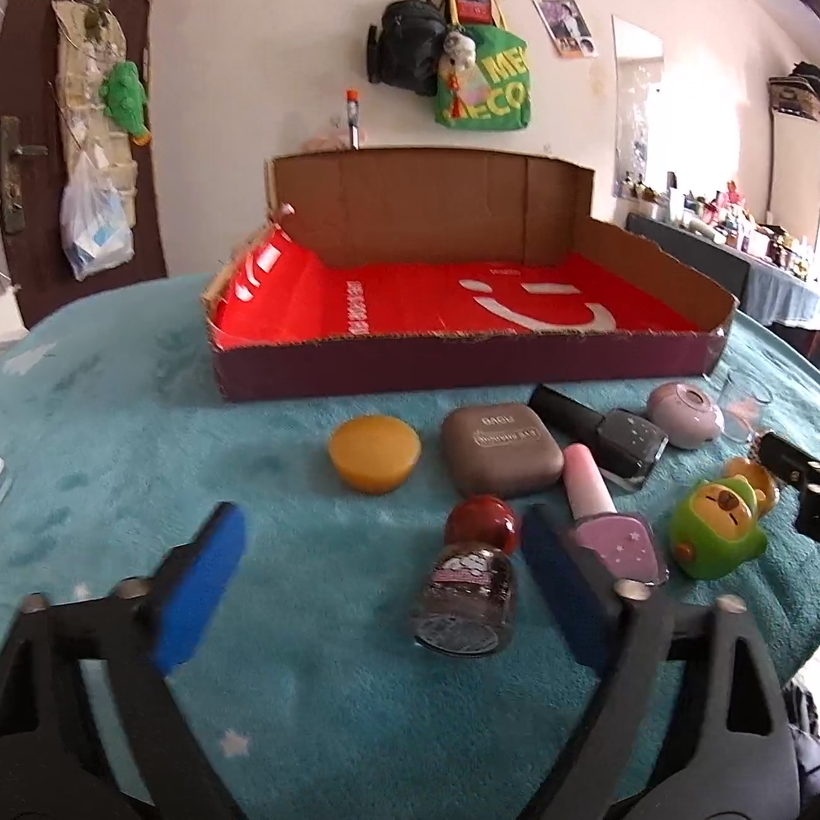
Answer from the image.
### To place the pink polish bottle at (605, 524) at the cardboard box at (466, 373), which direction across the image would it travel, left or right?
Left.

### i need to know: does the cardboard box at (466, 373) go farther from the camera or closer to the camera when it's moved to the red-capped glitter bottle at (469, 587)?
Closer.

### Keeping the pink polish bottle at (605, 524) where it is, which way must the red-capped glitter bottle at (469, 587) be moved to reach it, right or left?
Right.

